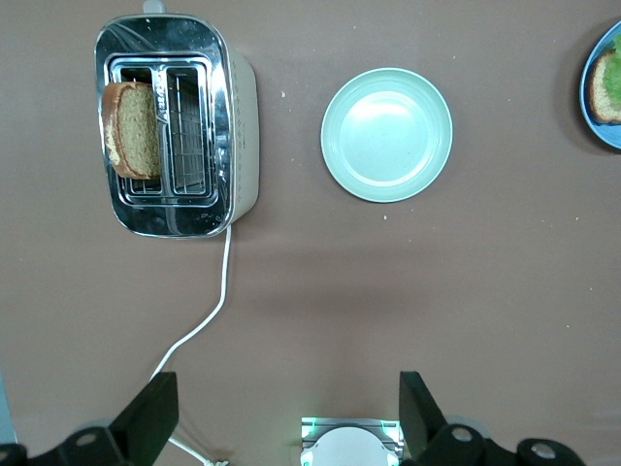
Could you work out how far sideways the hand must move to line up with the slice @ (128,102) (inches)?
Should be 7.4 inches to the left.
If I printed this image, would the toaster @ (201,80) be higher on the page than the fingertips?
Yes.
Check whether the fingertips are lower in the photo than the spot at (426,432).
No.
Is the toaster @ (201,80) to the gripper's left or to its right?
It's left for the toaster.
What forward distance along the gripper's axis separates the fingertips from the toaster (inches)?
Looks like 10.5 inches.
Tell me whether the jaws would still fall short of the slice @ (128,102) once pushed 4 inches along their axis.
yes
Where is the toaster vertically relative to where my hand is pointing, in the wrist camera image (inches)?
Roughly 8.4 inches up.
